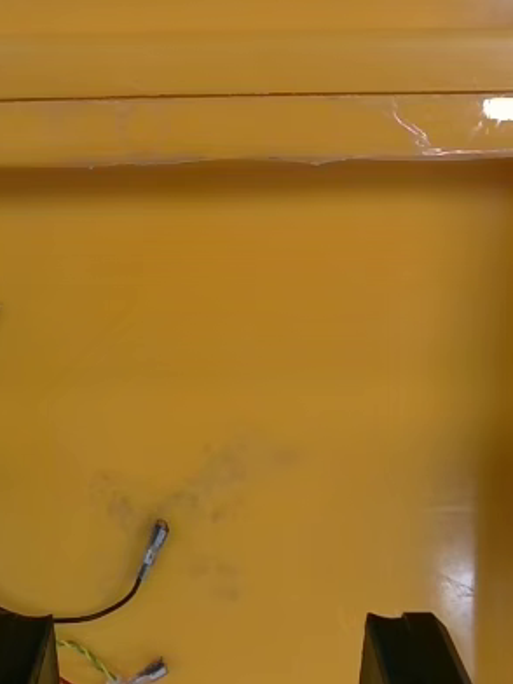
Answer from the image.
Q: Depth reading at the point at <379, 522>?
A: About 27.8 cm.
Q: Judging from the image, how far is the point at <184, 588> from the point at <379, 522>?
A: About 8.2 cm.
Q: The point at <491, 182> is further than the point at <395, 82> by how much?
A: About 7.6 cm.
Q: Let me know the depth of the point at <184, 588>.
A: About 27.8 cm.
